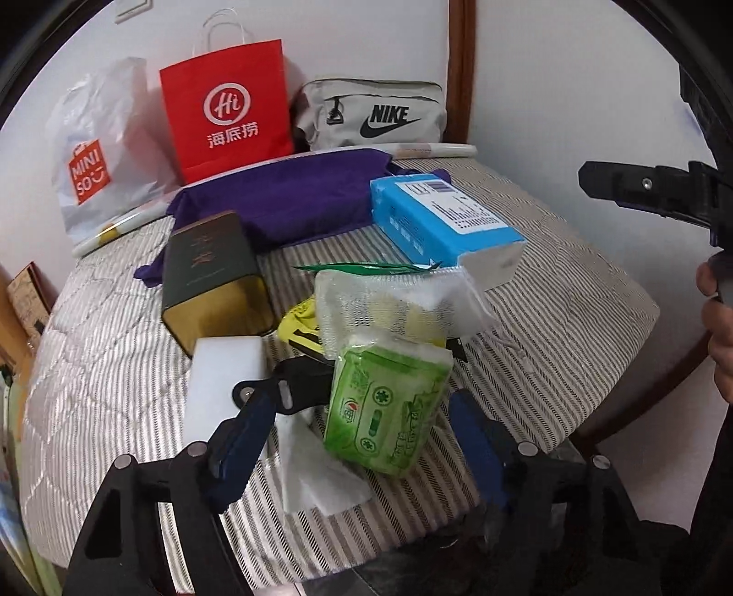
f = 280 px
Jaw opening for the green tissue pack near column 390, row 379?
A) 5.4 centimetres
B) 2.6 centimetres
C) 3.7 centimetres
A
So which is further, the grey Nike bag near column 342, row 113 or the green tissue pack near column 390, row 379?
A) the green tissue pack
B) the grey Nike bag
B
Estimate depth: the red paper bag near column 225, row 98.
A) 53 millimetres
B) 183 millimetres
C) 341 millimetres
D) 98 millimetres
C
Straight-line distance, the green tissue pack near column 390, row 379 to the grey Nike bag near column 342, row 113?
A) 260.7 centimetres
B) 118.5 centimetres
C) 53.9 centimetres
C
